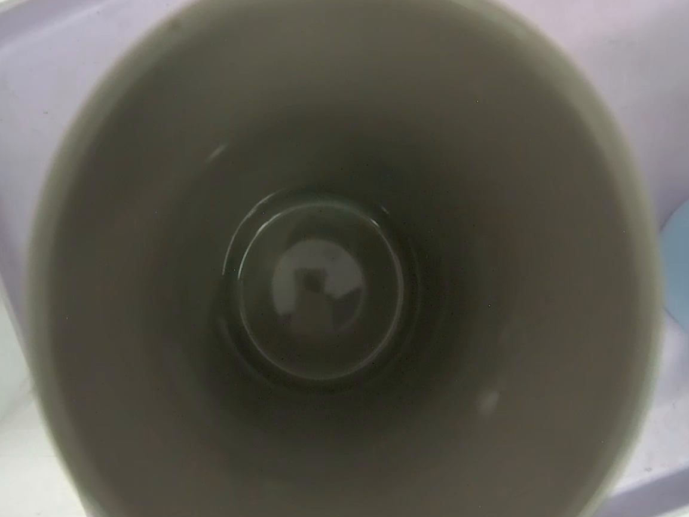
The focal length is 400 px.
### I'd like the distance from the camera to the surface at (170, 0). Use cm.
Looks like 16.3 centimeters.

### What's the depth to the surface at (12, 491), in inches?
Roughly 6.5 inches from the viewpoint.

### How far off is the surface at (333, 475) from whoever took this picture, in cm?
Looks like 8.2 centimeters.

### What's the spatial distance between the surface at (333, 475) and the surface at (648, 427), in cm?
Roughly 16.1 centimeters in a straight line.

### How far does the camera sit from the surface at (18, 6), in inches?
It's 6.3 inches away.

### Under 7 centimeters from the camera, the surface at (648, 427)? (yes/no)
No.

